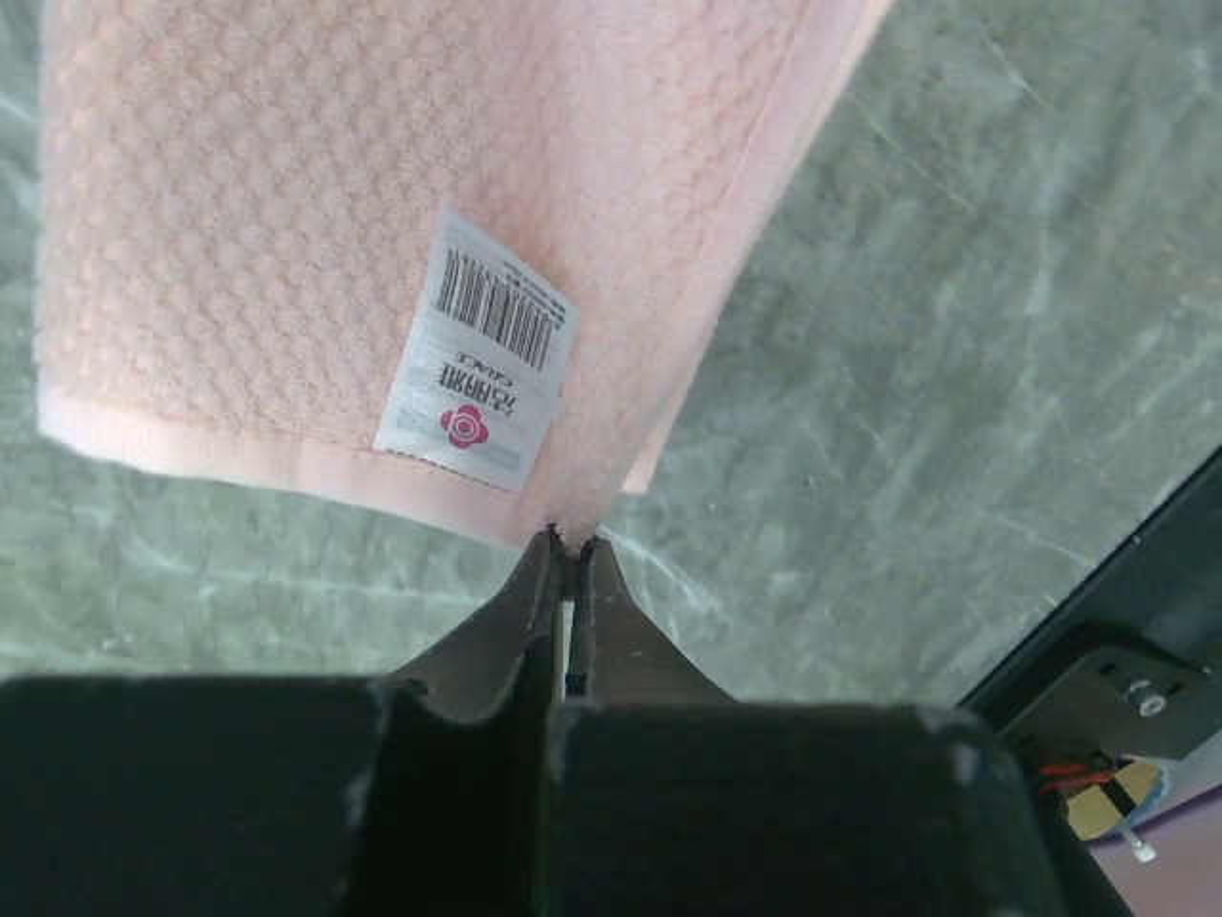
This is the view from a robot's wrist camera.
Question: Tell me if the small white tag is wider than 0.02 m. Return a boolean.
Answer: True

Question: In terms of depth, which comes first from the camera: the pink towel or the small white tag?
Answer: pink towel

